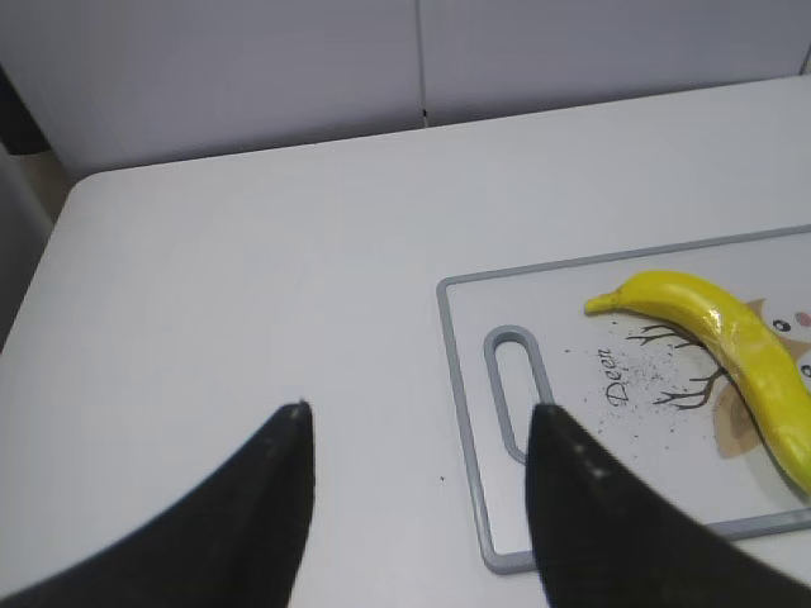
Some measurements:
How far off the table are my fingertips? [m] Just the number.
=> 0.284
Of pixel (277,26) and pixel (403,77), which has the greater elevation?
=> pixel (277,26)
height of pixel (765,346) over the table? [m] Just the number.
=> 0.034
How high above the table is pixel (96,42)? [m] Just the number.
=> 0.129
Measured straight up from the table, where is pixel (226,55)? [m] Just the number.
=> 0.099
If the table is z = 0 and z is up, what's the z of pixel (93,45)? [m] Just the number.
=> 0.127
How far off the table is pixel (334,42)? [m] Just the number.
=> 0.095
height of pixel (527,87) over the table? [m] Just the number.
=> 0.016
